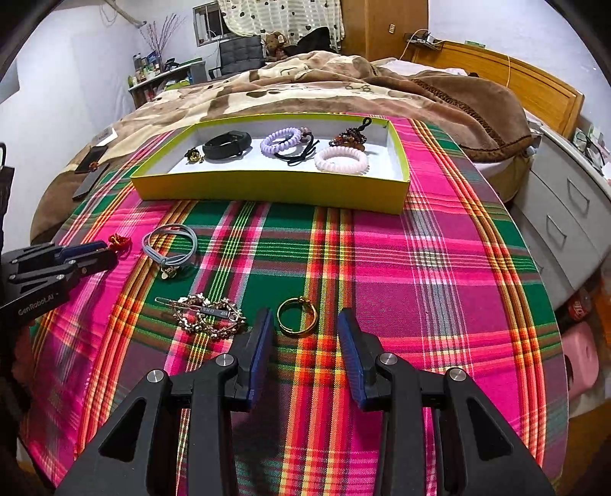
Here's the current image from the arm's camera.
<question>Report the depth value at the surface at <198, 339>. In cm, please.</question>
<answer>12.3</answer>
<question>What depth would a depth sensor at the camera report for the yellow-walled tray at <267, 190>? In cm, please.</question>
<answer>18.6</answer>
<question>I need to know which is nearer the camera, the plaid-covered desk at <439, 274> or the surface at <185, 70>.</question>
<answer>plaid-covered desk at <439, 274></answer>
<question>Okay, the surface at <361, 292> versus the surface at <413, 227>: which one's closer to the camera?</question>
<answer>surface at <361, 292></answer>
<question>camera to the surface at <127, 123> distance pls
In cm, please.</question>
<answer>65.8</answer>
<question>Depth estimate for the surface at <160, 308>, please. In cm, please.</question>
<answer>13.6</answer>
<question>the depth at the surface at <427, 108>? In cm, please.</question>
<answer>59.1</answer>
